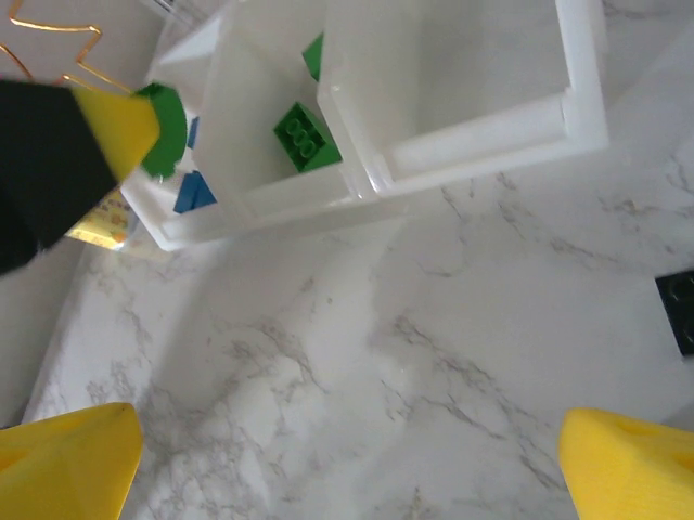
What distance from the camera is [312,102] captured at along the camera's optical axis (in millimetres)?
364

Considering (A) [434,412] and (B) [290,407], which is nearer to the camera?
(A) [434,412]

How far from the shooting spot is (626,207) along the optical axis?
19.7 centimetres

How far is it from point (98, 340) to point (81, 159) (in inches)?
16.68

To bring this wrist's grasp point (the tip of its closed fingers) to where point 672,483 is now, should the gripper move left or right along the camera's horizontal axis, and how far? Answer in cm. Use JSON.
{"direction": "right", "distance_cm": 4.7}

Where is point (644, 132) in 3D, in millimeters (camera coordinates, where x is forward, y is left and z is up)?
(201, -142, 62)

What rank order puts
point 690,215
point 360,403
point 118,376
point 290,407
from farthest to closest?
point 118,376, point 290,407, point 360,403, point 690,215

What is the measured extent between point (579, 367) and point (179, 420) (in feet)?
1.024

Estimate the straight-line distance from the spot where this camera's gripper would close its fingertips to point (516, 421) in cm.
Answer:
14.0

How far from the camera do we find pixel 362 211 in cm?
29.8

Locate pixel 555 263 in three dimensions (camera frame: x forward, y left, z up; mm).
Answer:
(210, -103, 0)

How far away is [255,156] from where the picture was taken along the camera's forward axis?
0.332 metres

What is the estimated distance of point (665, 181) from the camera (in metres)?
0.190

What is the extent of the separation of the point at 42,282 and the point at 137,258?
0.251m

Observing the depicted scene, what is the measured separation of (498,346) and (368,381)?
82mm

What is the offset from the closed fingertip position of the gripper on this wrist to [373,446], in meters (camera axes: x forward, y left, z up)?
(0.150, -0.015, -0.069)

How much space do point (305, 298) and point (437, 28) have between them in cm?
21.3

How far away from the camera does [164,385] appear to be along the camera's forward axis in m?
0.389

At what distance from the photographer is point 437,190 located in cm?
26.4

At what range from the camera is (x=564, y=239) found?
0.210m

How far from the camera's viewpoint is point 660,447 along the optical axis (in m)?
0.070

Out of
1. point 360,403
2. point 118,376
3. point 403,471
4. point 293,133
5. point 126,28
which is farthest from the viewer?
point 126,28

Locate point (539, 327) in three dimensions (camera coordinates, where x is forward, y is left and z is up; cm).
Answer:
(20.6, -9.4, -3.1)

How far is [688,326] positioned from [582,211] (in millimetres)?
73

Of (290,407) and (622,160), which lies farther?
(290,407)

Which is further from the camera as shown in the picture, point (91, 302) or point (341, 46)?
point (91, 302)

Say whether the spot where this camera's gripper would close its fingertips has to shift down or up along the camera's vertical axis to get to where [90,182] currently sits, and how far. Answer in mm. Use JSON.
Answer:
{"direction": "up", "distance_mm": 65}
